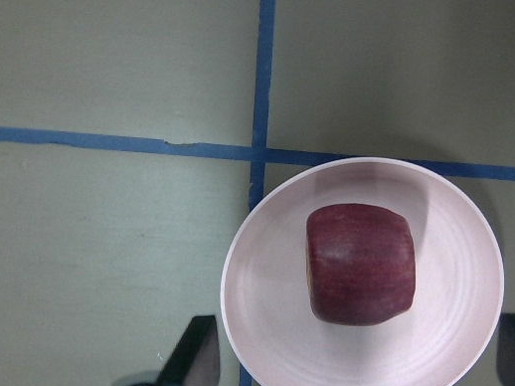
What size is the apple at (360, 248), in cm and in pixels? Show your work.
Actual size ≈ 7.2 cm
Edge pixels: (360, 204), (360, 324)
Size in the image = 324 − 204 = 120 px
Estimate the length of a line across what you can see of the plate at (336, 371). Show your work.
Actual size ≈ 19.5 cm
Edge pixels: (221, 288), (502, 288)
Size in the image = 502 − 221 = 281 px
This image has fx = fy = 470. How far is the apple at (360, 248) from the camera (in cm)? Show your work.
Distance from the camera = focal length × actual size / size in the image = 470 × 7.2 / 120 = 28.2 cm
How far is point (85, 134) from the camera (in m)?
0.309
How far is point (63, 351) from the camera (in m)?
0.354
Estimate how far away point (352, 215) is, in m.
0.278
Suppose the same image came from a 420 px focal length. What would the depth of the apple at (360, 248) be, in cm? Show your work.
Distance from the camera = focal length × actual size / size in the image = 420 × 7.2 / 120 = 25.2 cm
